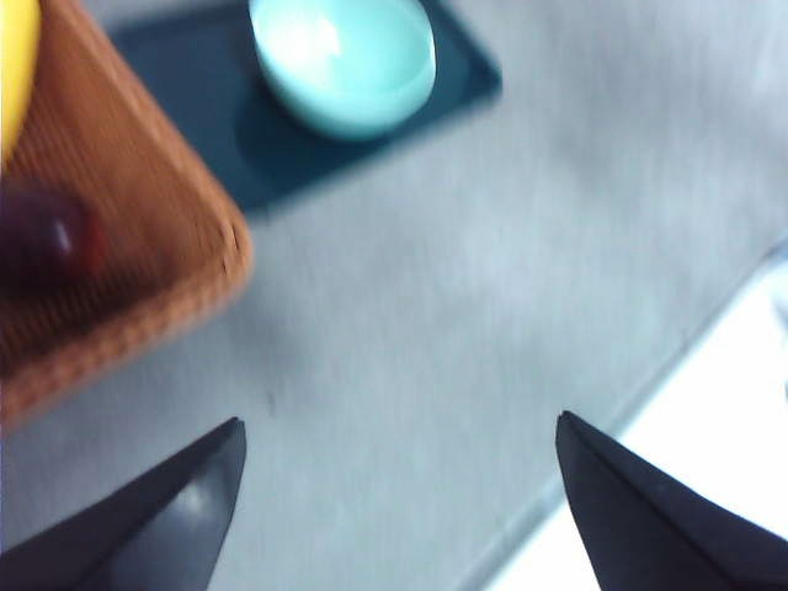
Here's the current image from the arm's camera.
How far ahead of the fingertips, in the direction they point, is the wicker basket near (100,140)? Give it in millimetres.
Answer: 218 mm
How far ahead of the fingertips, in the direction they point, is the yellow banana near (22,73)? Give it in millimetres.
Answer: 206 mm
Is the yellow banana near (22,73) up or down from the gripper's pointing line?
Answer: Up
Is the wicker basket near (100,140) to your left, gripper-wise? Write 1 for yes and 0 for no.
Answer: 1
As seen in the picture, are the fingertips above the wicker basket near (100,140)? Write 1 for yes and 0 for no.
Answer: 0
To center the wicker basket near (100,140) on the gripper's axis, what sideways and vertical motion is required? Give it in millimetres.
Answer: Left by 170 mm; up by 42 mm
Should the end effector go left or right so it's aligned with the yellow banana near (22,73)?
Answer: Left
